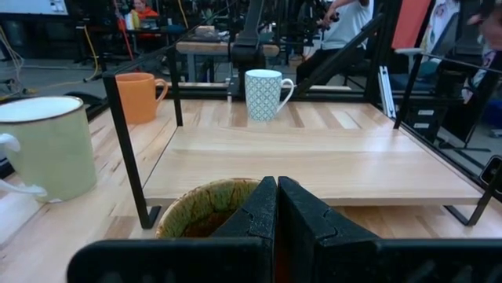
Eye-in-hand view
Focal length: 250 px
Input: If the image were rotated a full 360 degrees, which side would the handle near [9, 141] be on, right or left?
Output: Left.
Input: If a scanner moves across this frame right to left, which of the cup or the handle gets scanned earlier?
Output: The cup.
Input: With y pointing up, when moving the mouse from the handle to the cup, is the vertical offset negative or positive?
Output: Positive.
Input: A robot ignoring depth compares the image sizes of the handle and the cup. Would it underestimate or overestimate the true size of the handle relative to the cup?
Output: Overestimate.
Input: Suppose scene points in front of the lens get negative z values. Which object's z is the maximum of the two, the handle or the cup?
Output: The handle.
